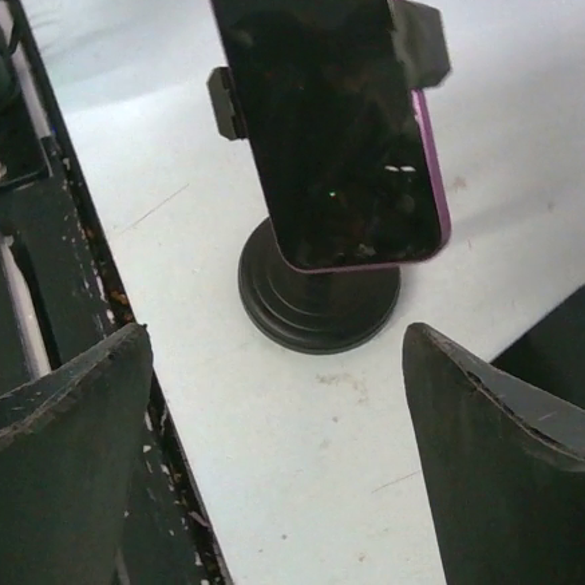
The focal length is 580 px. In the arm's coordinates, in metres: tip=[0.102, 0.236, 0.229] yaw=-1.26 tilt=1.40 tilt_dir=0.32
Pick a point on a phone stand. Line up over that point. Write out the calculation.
Phone stand: pixel (317, 301)
Where the gripper would land: (281, 478)
Offset right in the picture ≈ 0.025 m
Offset up in the picture ≈ 0.110 m
Picture right, in the arm's axes = (cos(yaw), sin(yaw)) = (cos(-1.26), sin(-1.26)) = (0.306, -0.952)
Picture up, in the arm's axes = (-sin(yaw), cos(yaw)) = (0.952, 0.306)
Move = offset right * picture right + offset up * picture up = 0.025 * (0.306, -0.952) + 0.110 * (0.952, 0.306) = (0.112, 0.010) m
Target = tip + move = (0.102, 0.236) + (0.112, 0.010) = (0.214, 0.246) m
Length of the move = sqrt(0.112^2 + 0.010^2) = 0.112 m
Lined up to begin with (within 0.02 m)? 0.112 >= 0.02, so no
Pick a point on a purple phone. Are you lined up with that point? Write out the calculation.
Purple phone: pixel (333, 117)
Where the gripper would land: (281, 478)
Offset right in the picture ≈ 0.020 m
Offset up in the picture ≈ 0.083 m
Picture right, in the arm's axes = (cos(yaw), sin(yaw)) = (cos(-1.26), sin(-1.26)) = (0.306, -0.952)
Picture up, in the arm's axes = (-sin(yaw), cos(yaw)) = (0.952, 0.306)
Move = offset right * picture right + offset up * picture up = 0.020 * (0.306, -0.952) + 0.083 * (0.952, 0.306) = (0.085, 0.006) m
Target = tip + move = (0.102, 0.236) + (0.085, 0.006) = (0.187, 0.242) m
Length of the move = sqrt(0.085^2 + 0.006^2) = 0.085 m
Lined up (within 0.02 m)? 0.085 >= 0.02, so no
